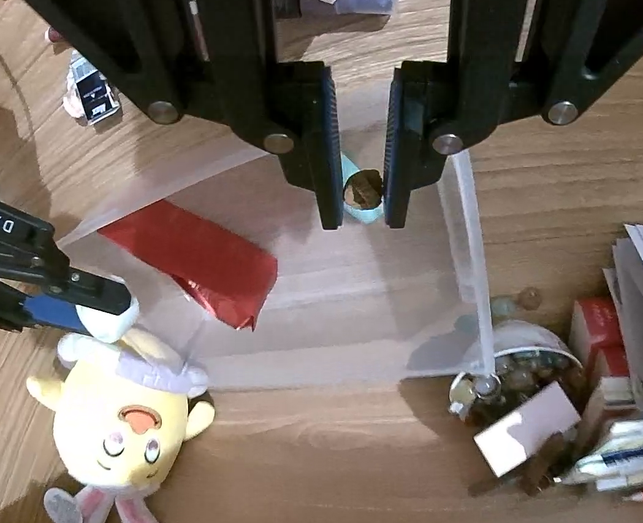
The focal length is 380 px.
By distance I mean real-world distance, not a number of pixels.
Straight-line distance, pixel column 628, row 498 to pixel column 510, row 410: 0.131 metres.
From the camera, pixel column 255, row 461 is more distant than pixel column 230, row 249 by 0.087 metres.
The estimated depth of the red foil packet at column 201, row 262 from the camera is 0.243 metres.
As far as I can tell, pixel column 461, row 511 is 0.239 metres from the camera.
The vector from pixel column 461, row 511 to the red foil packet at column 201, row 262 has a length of 0.276 metres.
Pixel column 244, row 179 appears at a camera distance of 0.245 metres.
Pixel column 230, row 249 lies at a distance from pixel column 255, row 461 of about 0.231 metres.
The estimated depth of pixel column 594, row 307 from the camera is 0.217 metres.
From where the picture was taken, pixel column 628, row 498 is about 0.171 metres away.
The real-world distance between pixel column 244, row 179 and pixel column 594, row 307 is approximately 0.261 metres.
